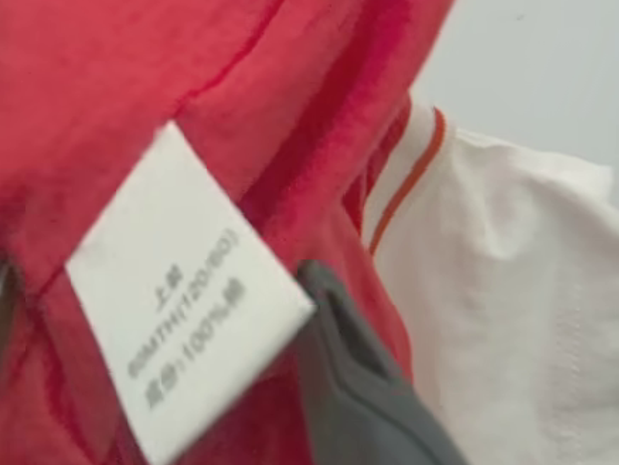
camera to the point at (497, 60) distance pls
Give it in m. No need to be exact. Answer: 0.60 m
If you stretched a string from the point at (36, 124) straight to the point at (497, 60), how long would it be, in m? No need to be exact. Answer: 0.56 m
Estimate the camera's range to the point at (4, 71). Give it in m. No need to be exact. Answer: 0.09 m
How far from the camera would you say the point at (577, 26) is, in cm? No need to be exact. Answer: 56 cm
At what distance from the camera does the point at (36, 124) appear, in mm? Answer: 86 mm
